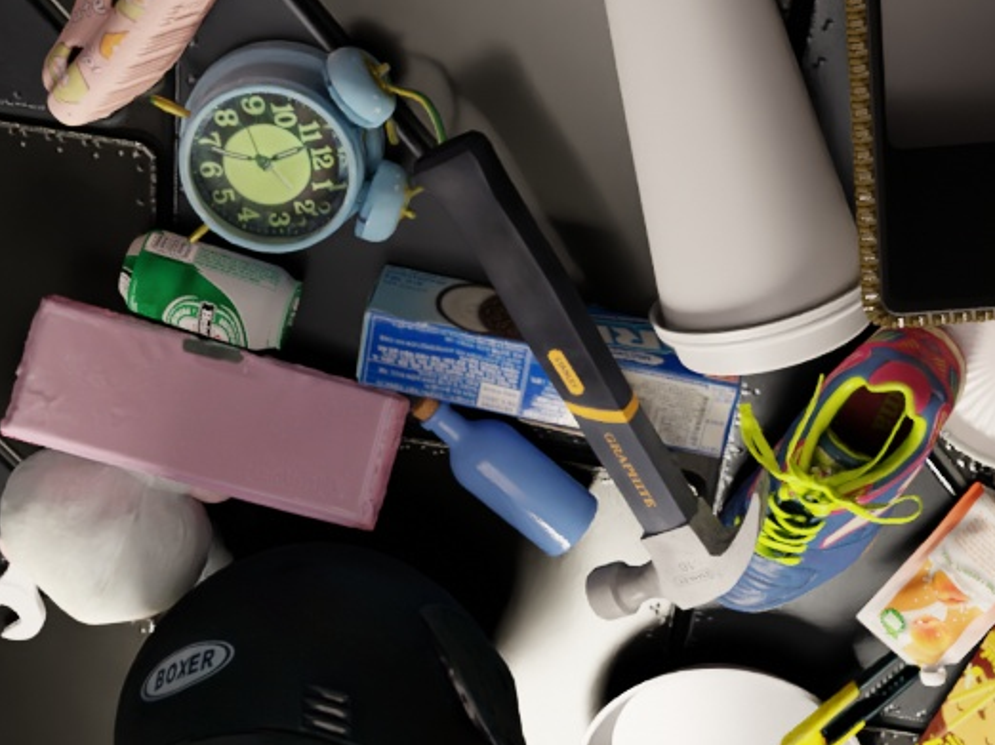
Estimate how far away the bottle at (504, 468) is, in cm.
109.7
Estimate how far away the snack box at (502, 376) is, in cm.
105.1
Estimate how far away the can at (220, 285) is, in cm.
105.0
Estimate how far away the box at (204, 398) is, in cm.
106.8
